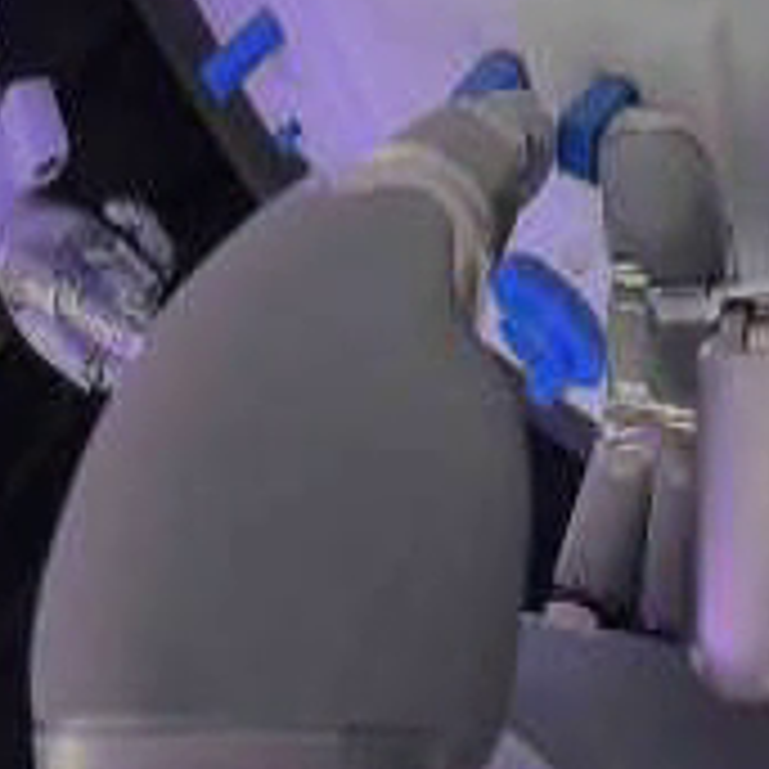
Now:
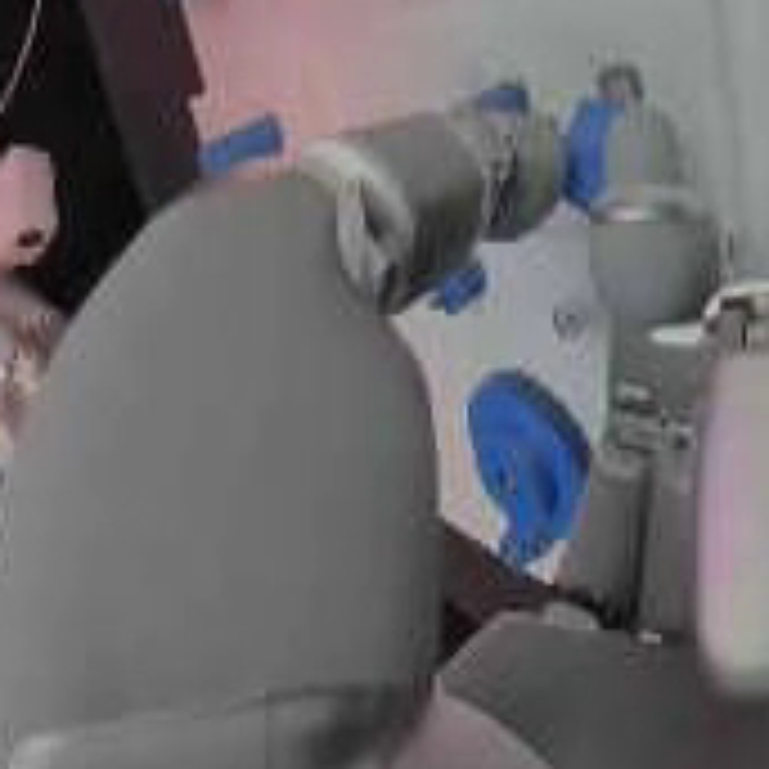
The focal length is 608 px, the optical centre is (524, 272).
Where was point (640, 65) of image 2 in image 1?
[642, 67]
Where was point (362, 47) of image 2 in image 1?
out of view
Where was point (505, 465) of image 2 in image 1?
[529, 335]
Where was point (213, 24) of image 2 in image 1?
out of view
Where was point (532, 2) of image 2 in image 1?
out of view
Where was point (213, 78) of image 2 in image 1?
out of view
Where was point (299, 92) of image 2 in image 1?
out of view
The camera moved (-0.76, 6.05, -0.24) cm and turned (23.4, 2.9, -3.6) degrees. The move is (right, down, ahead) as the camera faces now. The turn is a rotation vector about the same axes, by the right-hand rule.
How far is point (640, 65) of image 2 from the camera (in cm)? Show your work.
Match in image 1: (642, 67)
Lens distortion: too large to triangulate
Depth by eye ≈ 13.8 cm
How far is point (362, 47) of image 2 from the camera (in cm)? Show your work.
Match in image 1: out of view, so can't triangulate
Depth by eye ≈ 21.2 cm
